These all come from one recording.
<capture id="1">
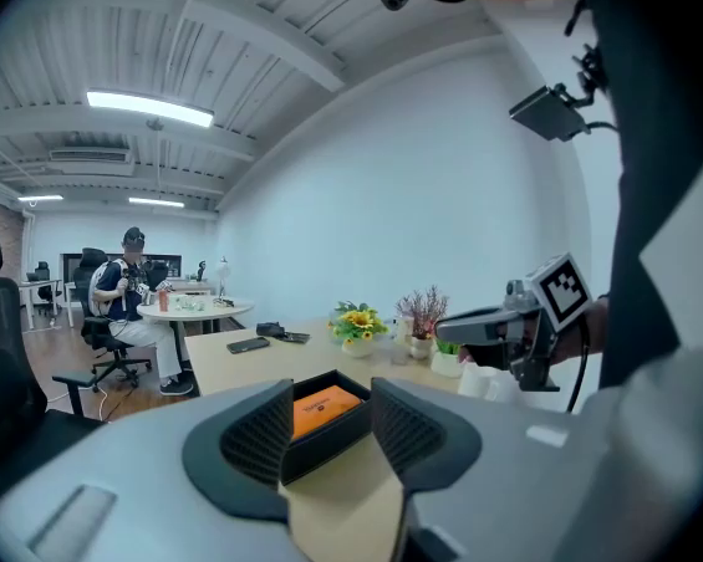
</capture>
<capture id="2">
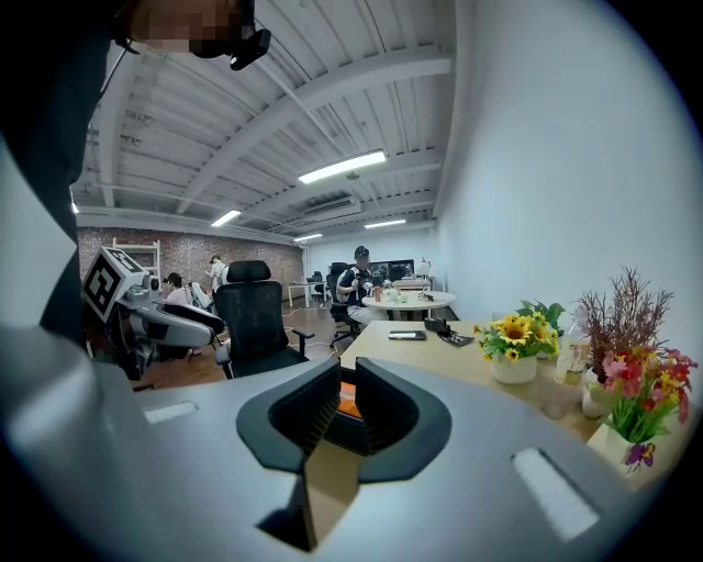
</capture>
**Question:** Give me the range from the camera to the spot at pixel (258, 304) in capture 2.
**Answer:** 1.21 metres

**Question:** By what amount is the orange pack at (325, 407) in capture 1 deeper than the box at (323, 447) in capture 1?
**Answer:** 0.06 metres

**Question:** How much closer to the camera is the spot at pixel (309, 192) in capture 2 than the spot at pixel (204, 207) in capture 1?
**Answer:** 1.00 metres

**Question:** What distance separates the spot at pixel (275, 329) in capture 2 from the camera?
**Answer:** 1.27 metres

